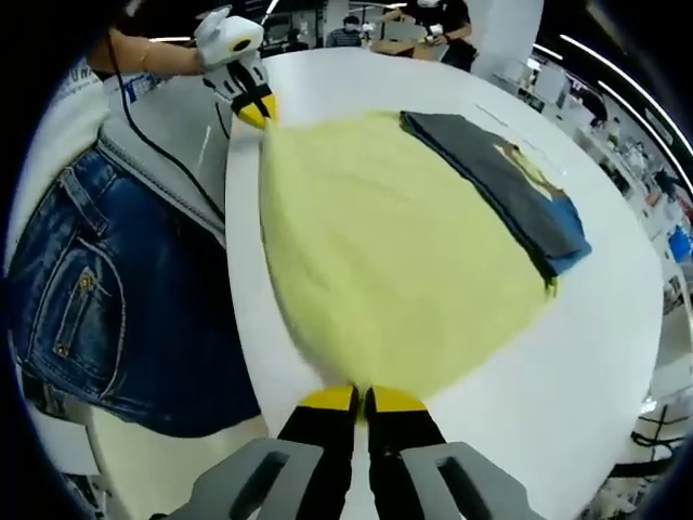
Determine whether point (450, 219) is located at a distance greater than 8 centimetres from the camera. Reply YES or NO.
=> YES
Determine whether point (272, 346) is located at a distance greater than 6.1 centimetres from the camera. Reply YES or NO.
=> YES
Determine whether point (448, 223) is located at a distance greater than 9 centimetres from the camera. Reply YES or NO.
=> YES
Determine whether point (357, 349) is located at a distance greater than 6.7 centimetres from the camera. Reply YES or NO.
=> YES
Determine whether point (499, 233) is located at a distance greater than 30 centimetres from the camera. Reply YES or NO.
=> NO
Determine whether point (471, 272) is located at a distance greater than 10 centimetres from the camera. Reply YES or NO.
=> YES
